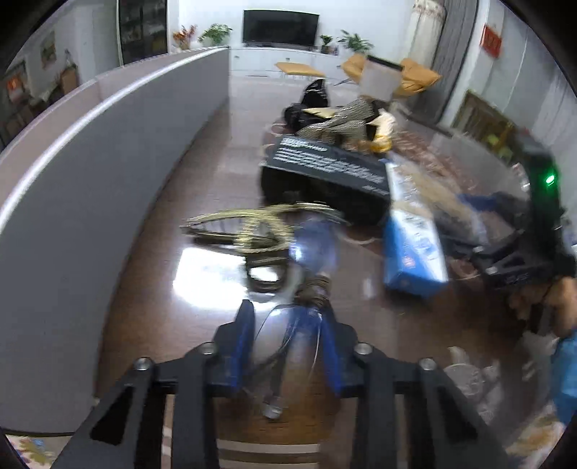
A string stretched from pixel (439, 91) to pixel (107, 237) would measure 324 centimeters.
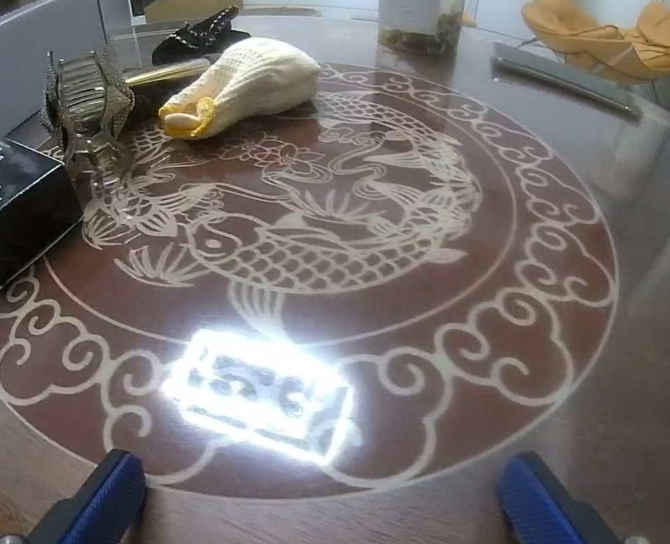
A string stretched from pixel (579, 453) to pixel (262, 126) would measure 24 centimeters.
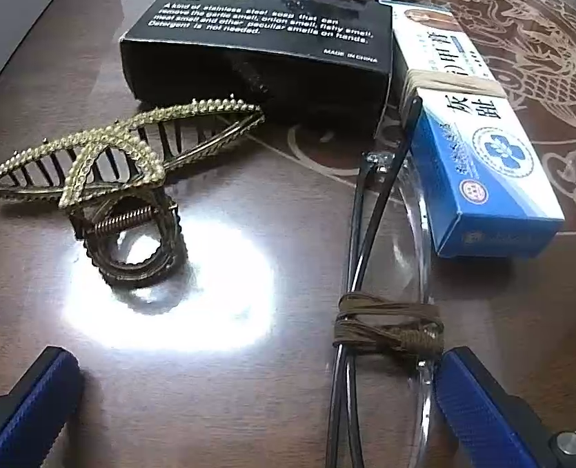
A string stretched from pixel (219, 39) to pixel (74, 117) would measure 8 centimeters.
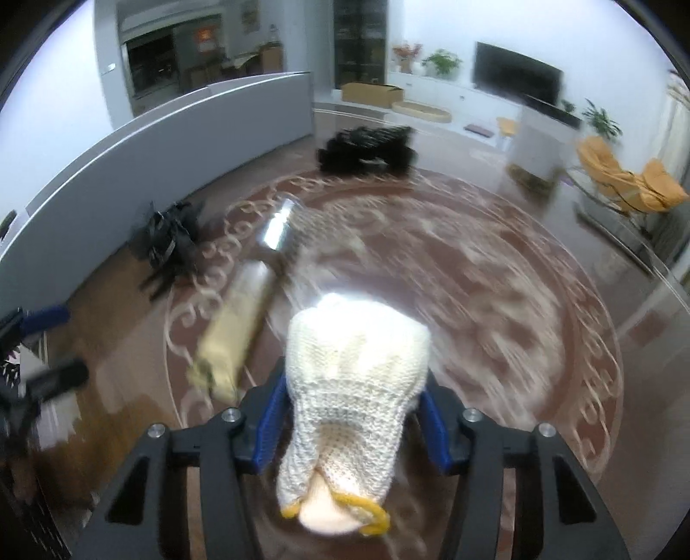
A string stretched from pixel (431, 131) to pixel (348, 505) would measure 49 centimeters.
